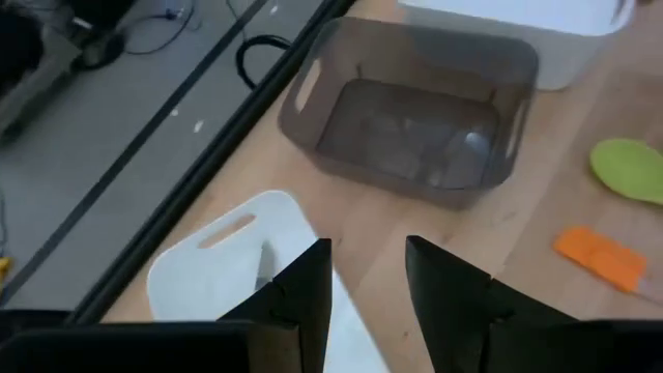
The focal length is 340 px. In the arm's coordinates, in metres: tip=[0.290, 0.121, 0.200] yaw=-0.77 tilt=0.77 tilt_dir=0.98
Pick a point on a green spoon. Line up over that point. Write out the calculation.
Green spoon: at (627, 164)
Spot straight below the gripper: (386, 302)
Offset right in the image ≈ 0.216 m
Offset up in the image ≈ 0.109 m
Image right, in the arm's axes = (cos(yaw), sin(yaw)) = (cos(-0.77), sin(-0.77)) = (0.718, -0.696)
Image up, in the arm's axes = (-sin(yaw), cos(yaw)) = (0.696, 0.718)
Move = offset right * image right + offset up * image up = 0.216 * (0.718, -0.696) + 0.109 * (0.696, 0.718) = (0.231, -0.072) m
New position = tip + move = (0.290, 0.121) + (0.231, -0.072) = (0.521, 0.049) m
Length of the move = sqrt(0.231^2 + (-0.072)^2) = 0.242 m
Lined up already (within 0.02 m)? 0.242 >= 0.02, so no
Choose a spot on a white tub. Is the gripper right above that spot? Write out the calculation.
White tub: at (578, 32)
Spot straight below the gripper: (386, 302)
Offset right in the image ≈ 0.164 m
Offset up in the image ≈ 0.190 m
Image right, in the arm's axes = (cos(yaw), sin(yaw)) = (cos(-0.77), sin(-0.77)) = (0.718, -0.696)
Image up, in the arm's axes = (-sin(yaw), cos(yaw)) = (0.696, 0.718)
Move = offset right * image right + offset up * image up = 0.164 * (0.718, -0.696) + 0.190 * (0.696, 0.718) = (0.250, 0.022) m
New position = tip + move = (0.290, 0.121) + (0.250, 0.022) = (0.540, 0.143) m
Length of the move = sqrt(0.250^2 + 0.022^2) = 0.251 m
Lined up (within 0.02 m)? 0.251 >= 0.02, so no
